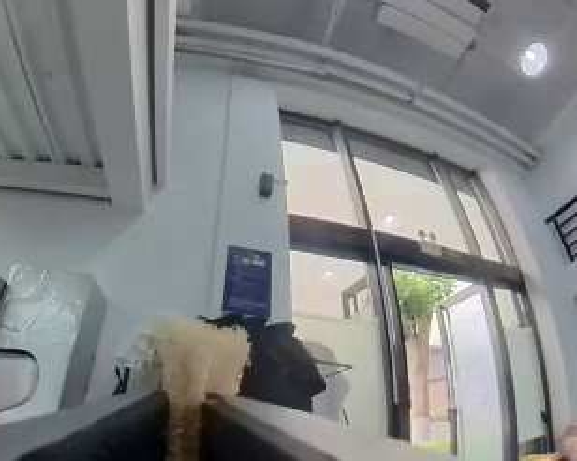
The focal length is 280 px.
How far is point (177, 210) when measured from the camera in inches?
74.66

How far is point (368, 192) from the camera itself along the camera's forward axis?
3.586 metres

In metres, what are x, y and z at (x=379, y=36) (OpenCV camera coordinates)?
(1.463, -2.756, 3.856)

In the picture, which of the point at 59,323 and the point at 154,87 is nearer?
the point at 59,323

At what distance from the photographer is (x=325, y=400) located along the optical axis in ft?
4.167

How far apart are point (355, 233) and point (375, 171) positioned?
1473mm

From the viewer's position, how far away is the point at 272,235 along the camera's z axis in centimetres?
206.5

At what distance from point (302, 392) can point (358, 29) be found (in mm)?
4501

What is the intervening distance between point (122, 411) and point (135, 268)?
67.38 inches

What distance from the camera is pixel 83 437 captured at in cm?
5.0

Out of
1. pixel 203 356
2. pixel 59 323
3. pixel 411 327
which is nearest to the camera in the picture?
pixel 203 356

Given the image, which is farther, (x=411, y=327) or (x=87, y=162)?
(x=411, y=327)

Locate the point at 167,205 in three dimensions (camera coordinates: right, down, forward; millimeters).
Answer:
(-851, -195, 1890)

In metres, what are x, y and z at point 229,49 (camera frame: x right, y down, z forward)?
(-0.603, -2.294, 3.234)

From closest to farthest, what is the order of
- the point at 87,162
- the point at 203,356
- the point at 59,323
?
1. the point at 203,356
2. the point at 59,323
3. the point at 87,162

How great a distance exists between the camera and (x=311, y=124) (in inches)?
159.87

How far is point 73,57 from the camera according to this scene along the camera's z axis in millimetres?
1107

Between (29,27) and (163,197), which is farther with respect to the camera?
(163,197)

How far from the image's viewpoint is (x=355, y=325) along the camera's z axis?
7.818 feet

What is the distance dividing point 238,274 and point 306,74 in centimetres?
308.7

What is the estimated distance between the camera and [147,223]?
5.717ft

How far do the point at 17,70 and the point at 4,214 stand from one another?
1.023 meters

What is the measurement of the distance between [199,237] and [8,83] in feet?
5.406
